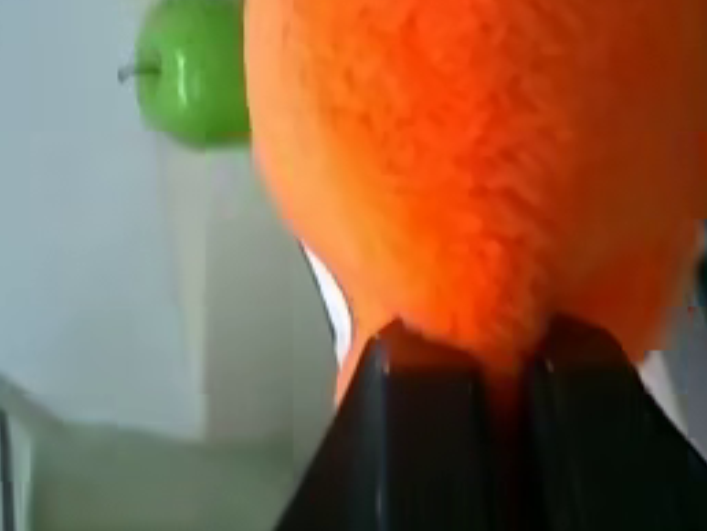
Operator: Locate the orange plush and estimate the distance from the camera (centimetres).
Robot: column 491, row 47, 8.5 centimeters
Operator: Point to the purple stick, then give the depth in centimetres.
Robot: purple stick not found
